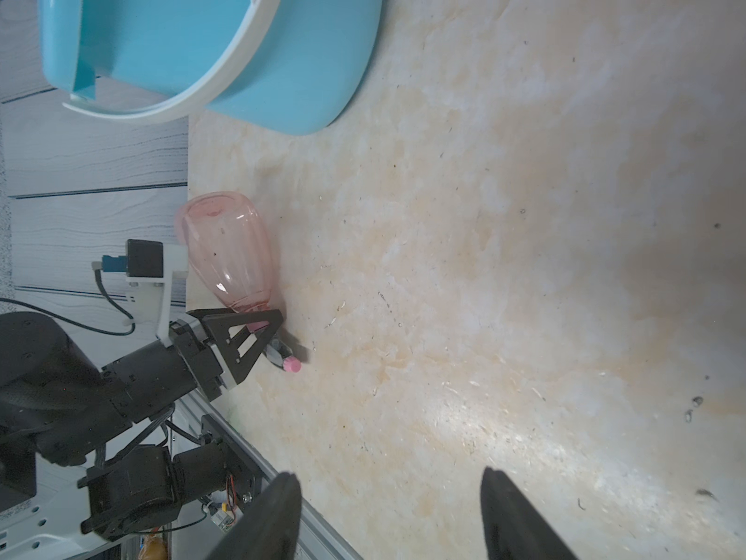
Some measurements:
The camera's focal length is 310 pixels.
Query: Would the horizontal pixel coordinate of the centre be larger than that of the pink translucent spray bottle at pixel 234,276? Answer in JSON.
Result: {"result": "yes"}
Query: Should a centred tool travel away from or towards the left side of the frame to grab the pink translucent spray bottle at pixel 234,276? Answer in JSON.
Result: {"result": "towards"}
